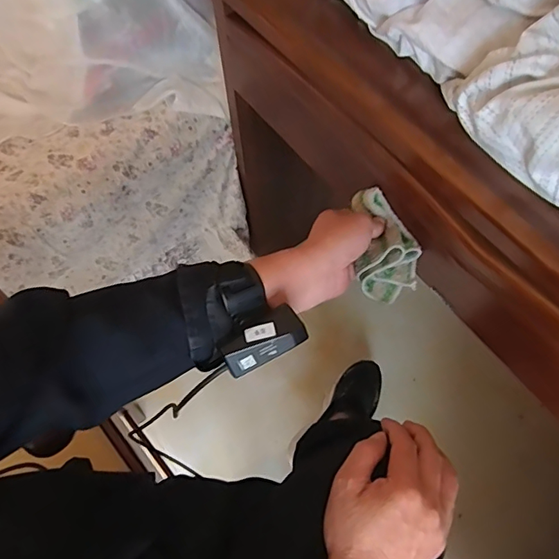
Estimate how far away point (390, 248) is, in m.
0.491
